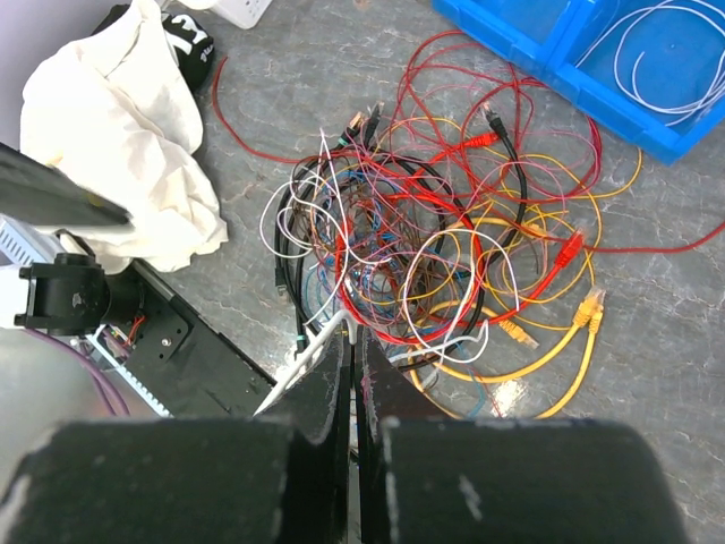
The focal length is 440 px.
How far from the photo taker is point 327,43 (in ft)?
1.826

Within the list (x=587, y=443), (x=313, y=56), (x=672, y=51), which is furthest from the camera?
(x=313, y=56)

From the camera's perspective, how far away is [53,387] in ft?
2.003

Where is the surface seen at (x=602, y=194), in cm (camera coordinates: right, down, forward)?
(25.3, -8.2, 46.0)

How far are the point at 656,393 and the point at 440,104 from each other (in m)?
0.381

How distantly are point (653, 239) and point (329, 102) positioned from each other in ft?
1.291

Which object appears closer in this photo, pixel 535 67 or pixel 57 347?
pixel 535 67

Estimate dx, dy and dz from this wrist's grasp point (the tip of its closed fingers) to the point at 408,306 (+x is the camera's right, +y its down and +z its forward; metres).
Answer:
(0.054, 0.016, 0.335)

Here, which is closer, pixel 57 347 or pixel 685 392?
pixel 685 392

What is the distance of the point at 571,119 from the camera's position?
475 mm

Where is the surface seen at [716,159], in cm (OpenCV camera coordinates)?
(35.6, -11.4, 43.8)

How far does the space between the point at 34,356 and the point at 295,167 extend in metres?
0.464

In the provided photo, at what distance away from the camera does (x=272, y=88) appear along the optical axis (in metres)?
0.570

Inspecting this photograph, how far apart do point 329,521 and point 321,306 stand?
462 millimetres

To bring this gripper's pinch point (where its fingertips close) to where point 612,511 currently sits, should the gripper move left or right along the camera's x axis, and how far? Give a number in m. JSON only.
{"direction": "right", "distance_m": 0.019}

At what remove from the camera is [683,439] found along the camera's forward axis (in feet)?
1.386

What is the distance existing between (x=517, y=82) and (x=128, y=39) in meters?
0.490

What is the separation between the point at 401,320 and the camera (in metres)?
0.486

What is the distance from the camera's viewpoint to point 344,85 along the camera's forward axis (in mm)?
545

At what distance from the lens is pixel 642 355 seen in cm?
43.7

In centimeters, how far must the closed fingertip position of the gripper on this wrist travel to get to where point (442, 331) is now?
32.8

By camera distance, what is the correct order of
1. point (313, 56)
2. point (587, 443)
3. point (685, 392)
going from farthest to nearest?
point (313, 56) → point (685, 392) → point (587, 443)

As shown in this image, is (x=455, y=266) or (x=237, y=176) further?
(x=237, y=176)

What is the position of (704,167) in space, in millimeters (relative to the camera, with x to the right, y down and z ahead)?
(345, -106, 440)

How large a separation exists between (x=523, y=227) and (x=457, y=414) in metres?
0.210

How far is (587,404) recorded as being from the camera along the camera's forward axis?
0.445 m

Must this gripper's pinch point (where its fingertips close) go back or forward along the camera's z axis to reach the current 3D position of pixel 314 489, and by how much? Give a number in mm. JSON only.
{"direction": "back", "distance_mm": 100}
